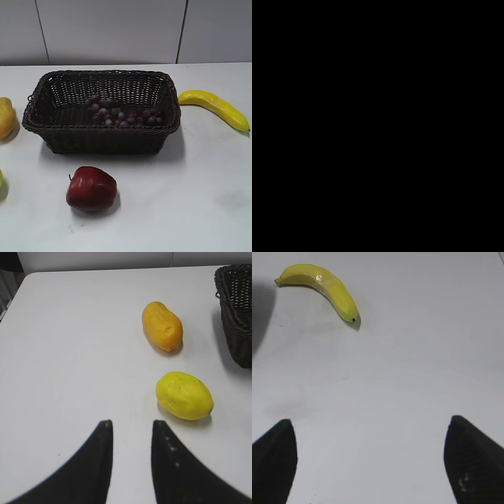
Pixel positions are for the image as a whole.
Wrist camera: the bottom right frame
Q: To aim at the banana at x=322, y=287, where should the TCP go, across and up or down? Answer in a sentence.
A: Adjust 7.4 cm to the left and 1.6 cm up.
Q: Robot self-check: advance 20 cm in gripper direction; still short of the banana at x=322, y=287? Answer yes or no.
A: yes
